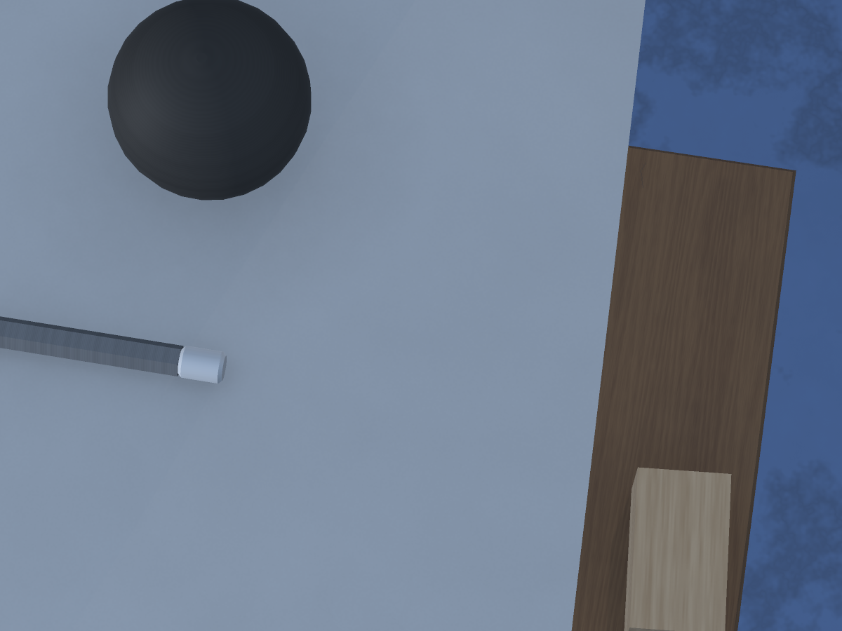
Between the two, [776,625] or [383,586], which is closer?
[383,586]

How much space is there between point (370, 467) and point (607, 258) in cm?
9.1

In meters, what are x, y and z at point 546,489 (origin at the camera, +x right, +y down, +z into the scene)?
(0.035, 0.048, 0.758)

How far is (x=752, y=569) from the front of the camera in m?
2.37

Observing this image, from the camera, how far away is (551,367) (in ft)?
2.52

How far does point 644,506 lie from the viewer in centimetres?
144.5

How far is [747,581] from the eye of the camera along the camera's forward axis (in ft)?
7.75

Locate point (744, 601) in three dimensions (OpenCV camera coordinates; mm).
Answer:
(278, 246, 2358)

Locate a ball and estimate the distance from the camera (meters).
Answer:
(209, 98), 0.736 meters

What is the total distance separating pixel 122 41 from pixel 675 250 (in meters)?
0.78

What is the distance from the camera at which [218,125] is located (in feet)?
2.42

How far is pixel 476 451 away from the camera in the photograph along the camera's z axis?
0.76 m

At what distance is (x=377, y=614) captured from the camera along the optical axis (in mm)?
747

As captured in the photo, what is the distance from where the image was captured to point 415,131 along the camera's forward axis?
0.79m

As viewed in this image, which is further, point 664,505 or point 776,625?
point 776,625

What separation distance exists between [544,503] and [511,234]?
3.12 inches

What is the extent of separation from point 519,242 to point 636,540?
678 millimetres

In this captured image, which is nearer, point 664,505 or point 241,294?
point 241,294
